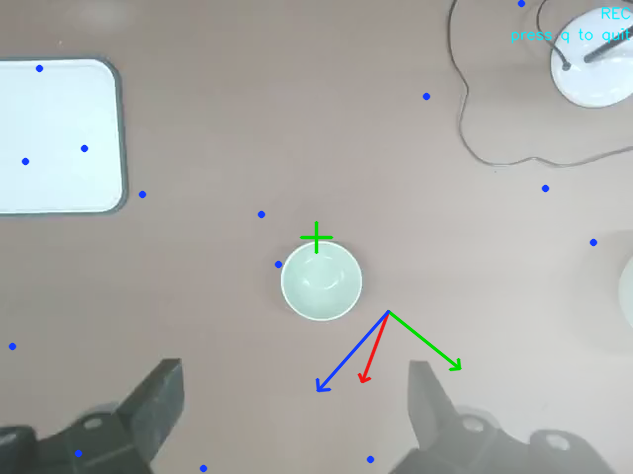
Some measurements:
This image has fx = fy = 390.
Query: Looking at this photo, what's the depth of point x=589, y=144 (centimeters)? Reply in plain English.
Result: Somewhere near 58.3 cm.
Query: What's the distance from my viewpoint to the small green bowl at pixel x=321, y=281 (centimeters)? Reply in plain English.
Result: About 61.3 cm.
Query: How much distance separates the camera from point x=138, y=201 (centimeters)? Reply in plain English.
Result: I'd say 62.5 cm.
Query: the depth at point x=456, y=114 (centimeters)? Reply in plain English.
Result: Point x=456, y=114 sits about 58.8 cm away.
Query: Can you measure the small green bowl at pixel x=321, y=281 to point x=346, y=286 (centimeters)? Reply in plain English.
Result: About 4.1 cm apart.
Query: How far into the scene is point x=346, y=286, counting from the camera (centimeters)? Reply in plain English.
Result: Its depth is about 60.0 cm.
